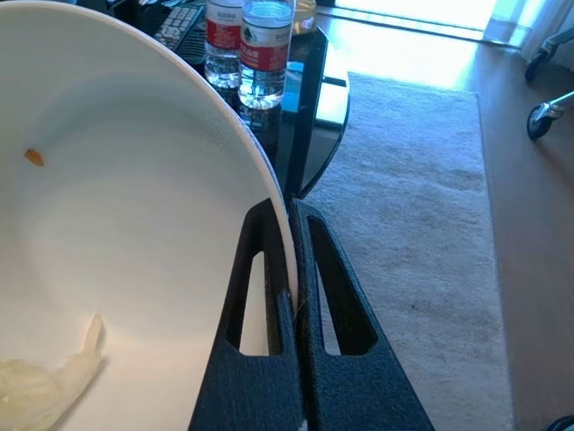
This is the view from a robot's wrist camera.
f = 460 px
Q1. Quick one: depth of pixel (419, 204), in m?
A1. Maybe 1.18 meters.

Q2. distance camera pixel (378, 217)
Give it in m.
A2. Around 1.13 meters.

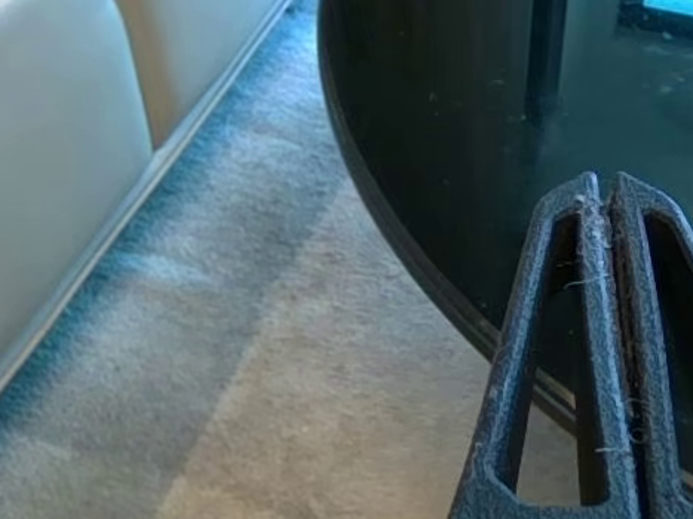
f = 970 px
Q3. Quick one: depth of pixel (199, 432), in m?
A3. Maybe 0.97 meters.

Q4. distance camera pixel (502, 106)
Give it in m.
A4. Around 0.58 meters.

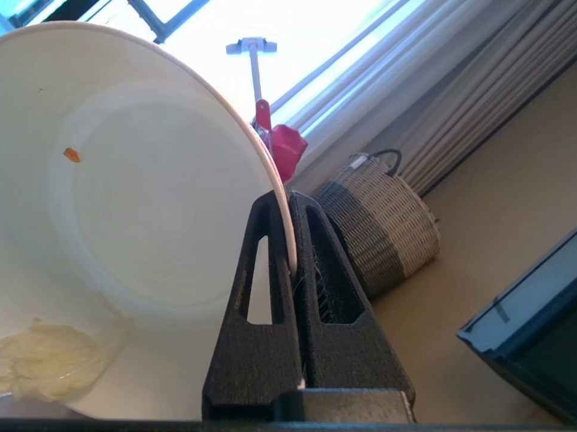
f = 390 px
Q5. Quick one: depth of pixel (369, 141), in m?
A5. Maybe 1.67 meters.

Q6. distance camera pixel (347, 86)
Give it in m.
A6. Around 1.65 meters.

